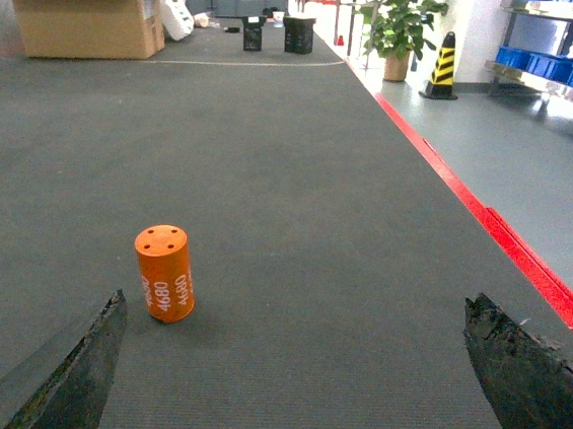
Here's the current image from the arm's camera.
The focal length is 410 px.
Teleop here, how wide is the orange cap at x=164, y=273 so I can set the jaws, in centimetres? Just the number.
4.3
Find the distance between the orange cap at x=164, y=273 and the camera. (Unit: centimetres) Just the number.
34.1
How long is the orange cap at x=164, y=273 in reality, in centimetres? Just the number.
8.9
